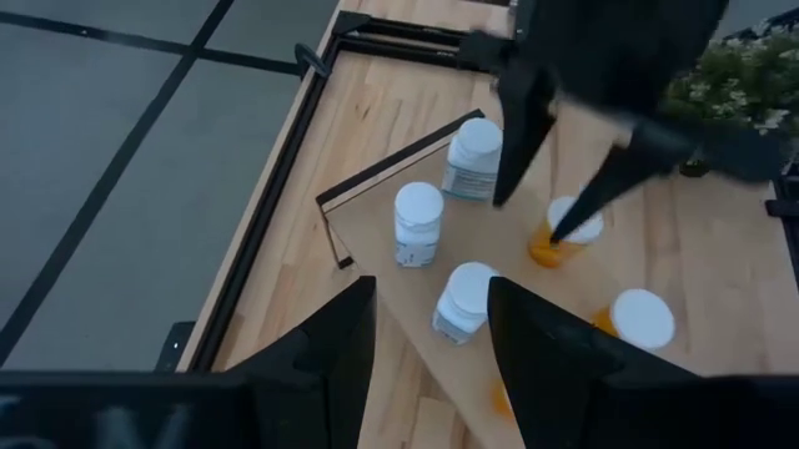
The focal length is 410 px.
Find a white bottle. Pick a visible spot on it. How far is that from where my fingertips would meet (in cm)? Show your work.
Where the fingertips would meet: at (439, 299), depth ≈ 11.0 cm
White bottle: at (476, 145), depth ≈ 35.7 cm
Forward = object depth - fingertip depth = 35.7 - 11.0 = 24.7 cm
Right of the fingertips ≈ 5.5 cm
Down from the fingertips ≈ -9.3 cm
Distance = sqrt(forward^2 + right^2 + down^2) = sqrt(24.7^2 + 5.5^2 + (-9.3)^2) = 27.0 cm
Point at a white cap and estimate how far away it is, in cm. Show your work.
Location: (642, 317)
Edges: (613, 304), (673, 334)
Size in the image = sqrt((673 - 613)^2 + (334 - 304)^2) = 67 px
Real size ≈ 4.7 cm
Depth = focal length * real size / size in the image = 410 * 4.7 / 67 = 28.8 cm
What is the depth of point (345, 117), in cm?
65.4
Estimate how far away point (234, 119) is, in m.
1.701
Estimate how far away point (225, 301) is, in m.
0.507
